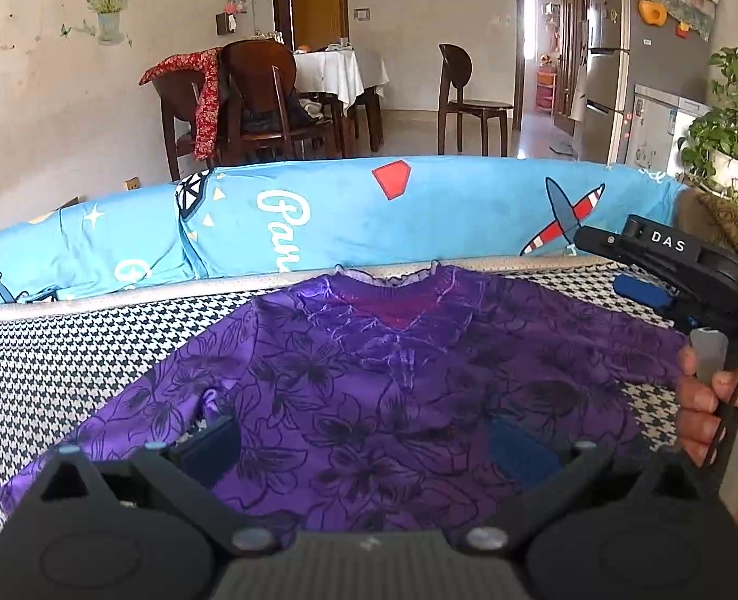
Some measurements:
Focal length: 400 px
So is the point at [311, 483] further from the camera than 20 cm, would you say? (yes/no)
yes
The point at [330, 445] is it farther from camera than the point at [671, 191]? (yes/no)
no
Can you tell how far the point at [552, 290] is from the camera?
55 cm
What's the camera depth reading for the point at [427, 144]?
284 cm
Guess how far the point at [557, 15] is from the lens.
350 cm
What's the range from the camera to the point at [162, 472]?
8 cm
